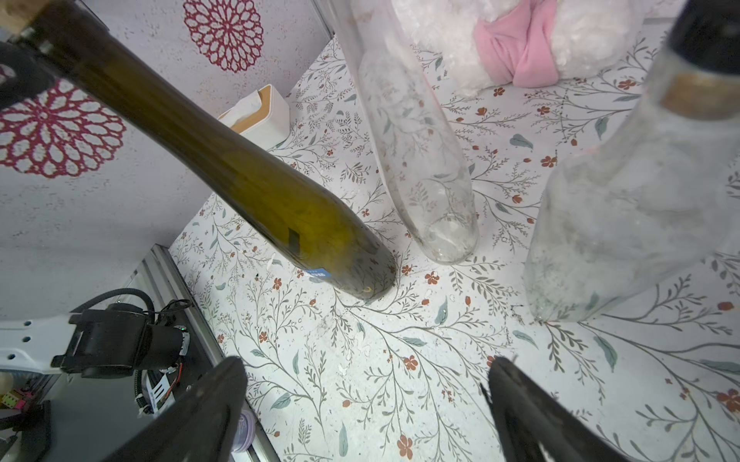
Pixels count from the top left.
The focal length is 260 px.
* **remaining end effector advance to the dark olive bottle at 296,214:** 12.1 cm
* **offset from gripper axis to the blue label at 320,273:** 4.6 cm left, 5.9 cm down
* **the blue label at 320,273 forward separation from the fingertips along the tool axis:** 13.7 cm
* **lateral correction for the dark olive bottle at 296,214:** left
